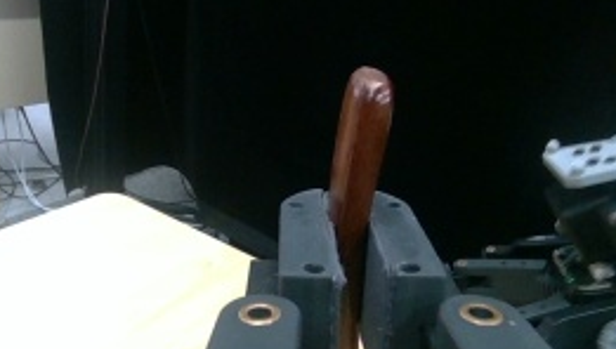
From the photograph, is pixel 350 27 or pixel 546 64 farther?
pixel 350 27

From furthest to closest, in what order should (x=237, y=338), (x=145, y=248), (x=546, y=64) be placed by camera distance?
1. (x=546, y=64)
2. (x=145, y=248)
3. (x=237, y=338)

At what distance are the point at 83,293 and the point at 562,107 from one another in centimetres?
91.7

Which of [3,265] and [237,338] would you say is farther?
[3,265]

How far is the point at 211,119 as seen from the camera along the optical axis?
152.2 cm

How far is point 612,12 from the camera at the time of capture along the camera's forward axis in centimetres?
91.9

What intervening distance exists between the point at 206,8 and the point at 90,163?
54.6 centimetres

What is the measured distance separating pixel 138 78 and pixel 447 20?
2.767 ft

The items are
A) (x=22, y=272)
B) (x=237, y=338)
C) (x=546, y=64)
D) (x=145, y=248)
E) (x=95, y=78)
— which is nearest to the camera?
(x=237, y=338)

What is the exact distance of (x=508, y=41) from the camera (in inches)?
40.10

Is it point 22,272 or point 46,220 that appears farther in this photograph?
point 46,220

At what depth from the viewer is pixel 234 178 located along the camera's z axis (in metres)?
1.532

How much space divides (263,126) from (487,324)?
1365mm

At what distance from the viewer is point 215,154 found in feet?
5.075

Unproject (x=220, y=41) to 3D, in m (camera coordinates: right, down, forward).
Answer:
(-0.242, -0.366, 1.422)

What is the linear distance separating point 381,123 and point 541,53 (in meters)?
1.022

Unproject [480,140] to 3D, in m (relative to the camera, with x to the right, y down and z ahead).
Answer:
(0.363, -0.071, 1.098)

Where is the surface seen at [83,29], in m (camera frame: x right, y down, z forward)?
(-0.580, -0.374, 1.315)

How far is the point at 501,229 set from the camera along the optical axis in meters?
1.122

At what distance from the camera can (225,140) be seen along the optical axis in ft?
4.956

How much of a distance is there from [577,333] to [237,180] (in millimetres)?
1362

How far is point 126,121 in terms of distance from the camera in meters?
1.462

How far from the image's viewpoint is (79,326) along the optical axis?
0.381 metres
